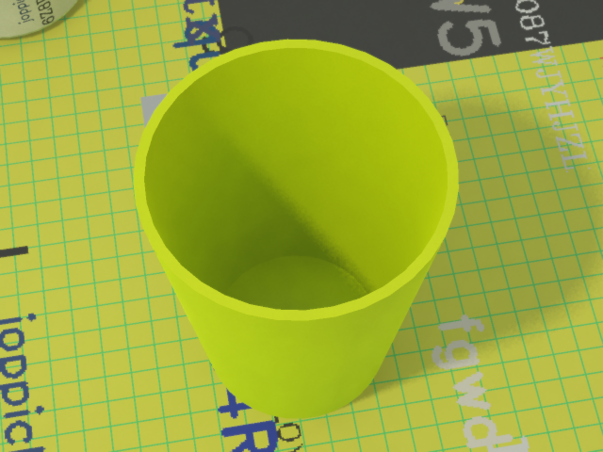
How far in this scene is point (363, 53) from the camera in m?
0.387

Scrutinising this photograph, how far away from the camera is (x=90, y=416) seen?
0.452 metres

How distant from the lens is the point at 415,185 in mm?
400

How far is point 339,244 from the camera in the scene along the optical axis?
1.519ft

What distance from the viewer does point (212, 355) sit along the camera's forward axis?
419 millimetres

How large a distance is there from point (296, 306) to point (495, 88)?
0.394 feet

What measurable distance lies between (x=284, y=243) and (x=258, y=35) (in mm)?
99

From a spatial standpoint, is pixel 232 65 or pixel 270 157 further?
pixel 270 157

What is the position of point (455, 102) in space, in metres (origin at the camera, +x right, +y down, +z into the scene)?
(0.059, -0.047, 0.511)

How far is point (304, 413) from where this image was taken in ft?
1.462

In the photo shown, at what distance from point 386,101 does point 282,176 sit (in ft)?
0.192

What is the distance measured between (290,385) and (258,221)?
6.7cm

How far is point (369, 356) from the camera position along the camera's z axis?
40.7 cm

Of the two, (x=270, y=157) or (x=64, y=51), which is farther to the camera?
(x=64, y=51)

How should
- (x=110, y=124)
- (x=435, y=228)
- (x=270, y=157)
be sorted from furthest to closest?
(x=110, y=124) → (x=270, y=157) → (x=435, y=228)

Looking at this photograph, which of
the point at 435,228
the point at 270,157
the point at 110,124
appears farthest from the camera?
the point at 110,124

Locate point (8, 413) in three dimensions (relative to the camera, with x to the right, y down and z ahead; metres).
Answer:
(-0.098, 0.063, 0.452)

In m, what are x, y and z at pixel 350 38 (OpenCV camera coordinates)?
(0.019, -0.073, 0.525)

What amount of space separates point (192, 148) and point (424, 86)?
14.2cm

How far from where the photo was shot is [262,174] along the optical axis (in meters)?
0.434

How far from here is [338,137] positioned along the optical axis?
418 mm

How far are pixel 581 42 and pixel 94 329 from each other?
0.218 m
